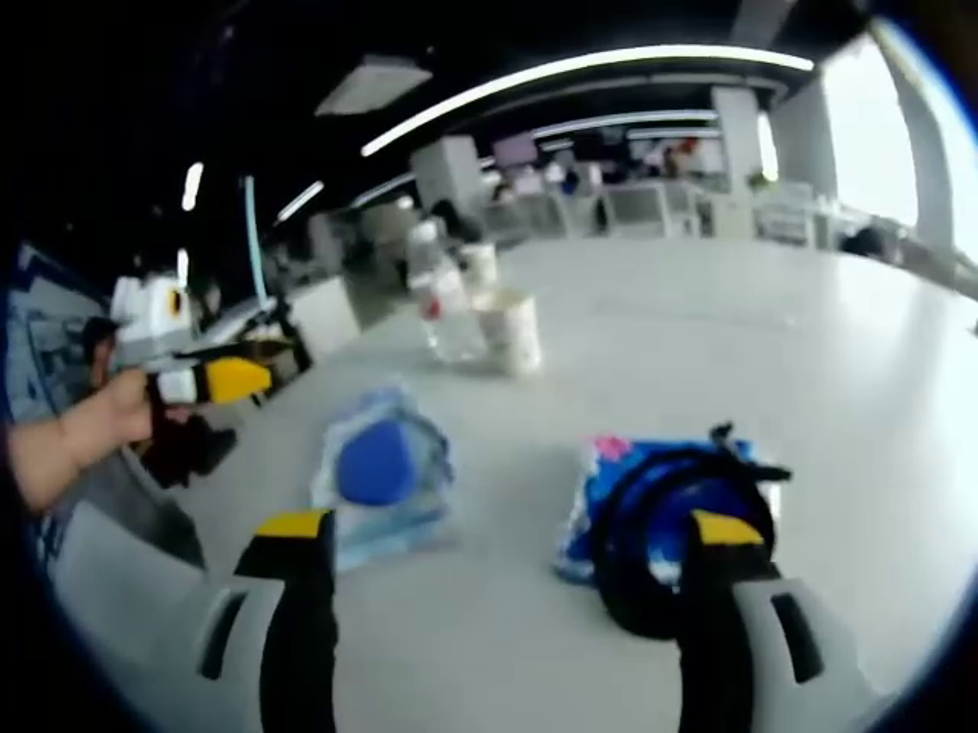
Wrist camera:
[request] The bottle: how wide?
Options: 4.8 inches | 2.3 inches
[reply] 2.3 inches
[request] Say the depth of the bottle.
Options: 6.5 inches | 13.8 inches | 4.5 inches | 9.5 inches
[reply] 13.8 inches
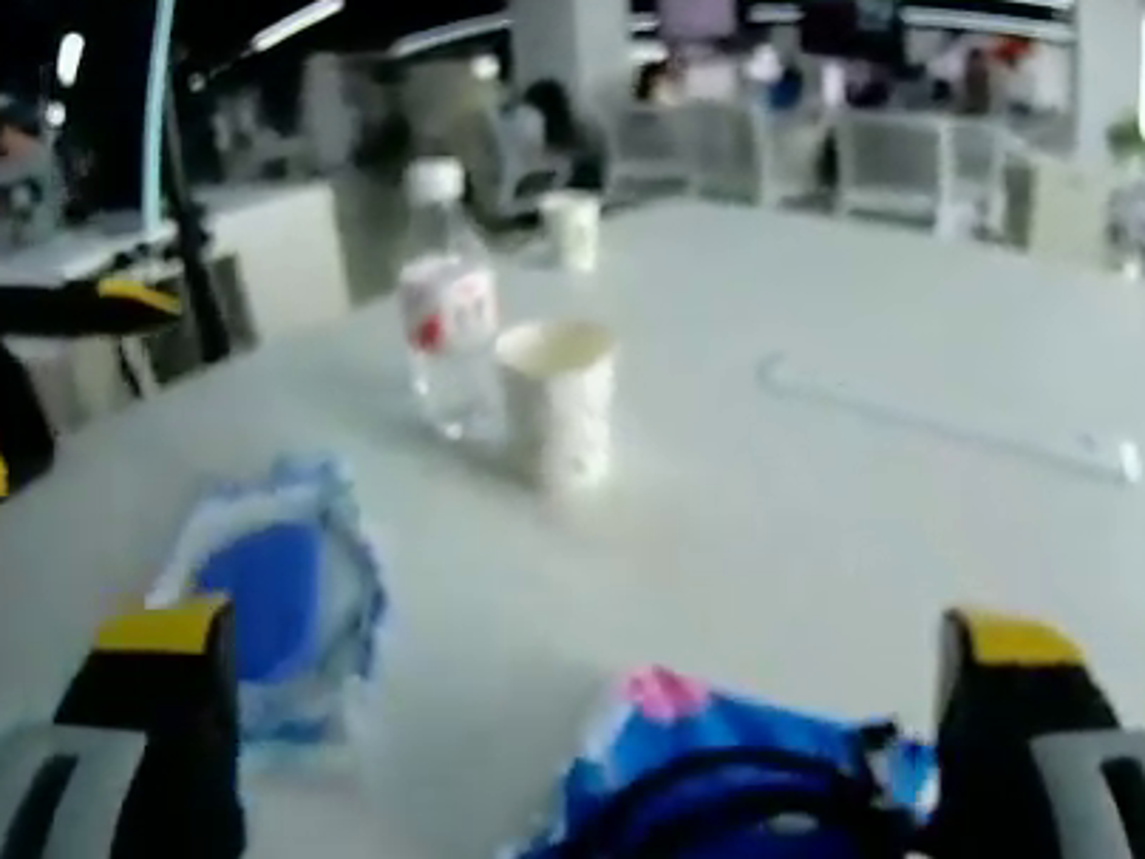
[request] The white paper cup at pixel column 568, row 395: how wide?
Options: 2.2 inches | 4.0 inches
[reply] 2.2 inches
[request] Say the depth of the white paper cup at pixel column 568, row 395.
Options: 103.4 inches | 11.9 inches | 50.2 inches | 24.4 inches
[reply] 11.9 inches
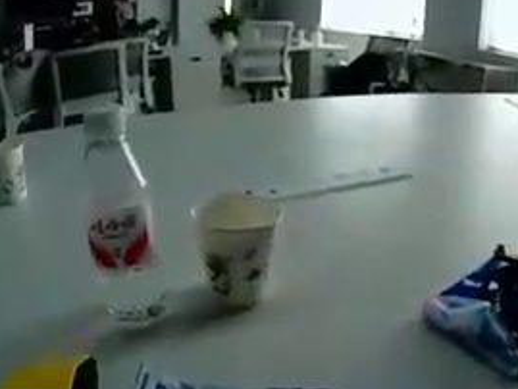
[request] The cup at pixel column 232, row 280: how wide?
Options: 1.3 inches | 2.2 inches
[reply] 2.2 inches
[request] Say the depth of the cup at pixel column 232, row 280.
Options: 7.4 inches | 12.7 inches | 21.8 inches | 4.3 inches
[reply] 12.7 inches
